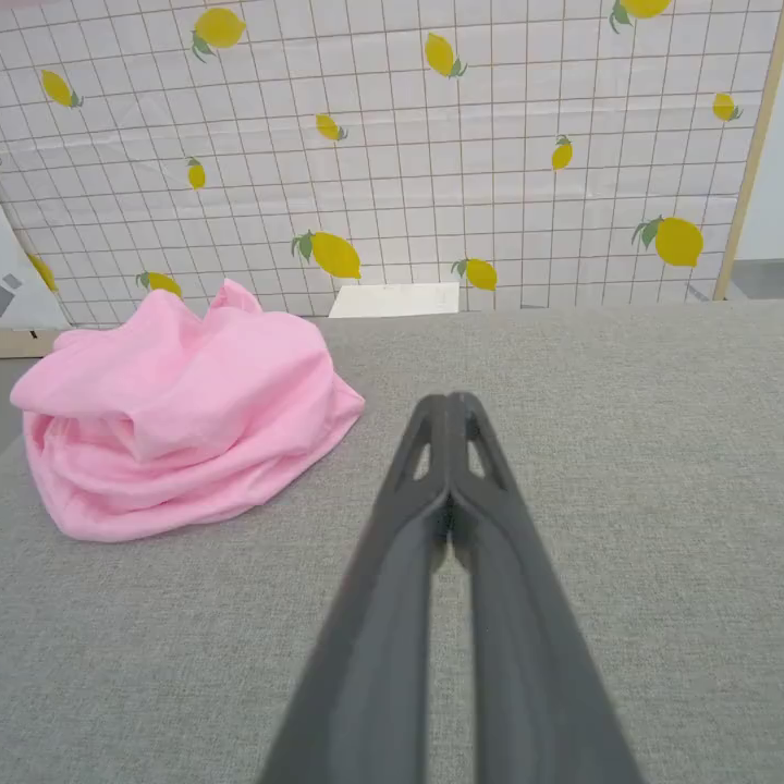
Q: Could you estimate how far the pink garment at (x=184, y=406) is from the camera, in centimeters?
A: Depth: 26.2 centimeters.
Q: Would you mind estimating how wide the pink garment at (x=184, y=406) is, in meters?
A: Looks like 0.182 meters.
